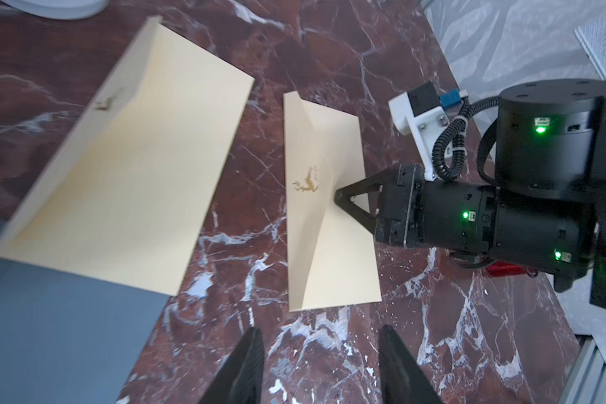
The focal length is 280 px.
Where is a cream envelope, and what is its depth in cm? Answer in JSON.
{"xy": [109, 218], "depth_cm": 21.0}
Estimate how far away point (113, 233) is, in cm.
20.9
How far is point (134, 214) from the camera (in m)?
0.220
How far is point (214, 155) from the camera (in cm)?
26.8
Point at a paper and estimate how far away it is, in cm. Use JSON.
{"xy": [330, 246], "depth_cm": 30.4}
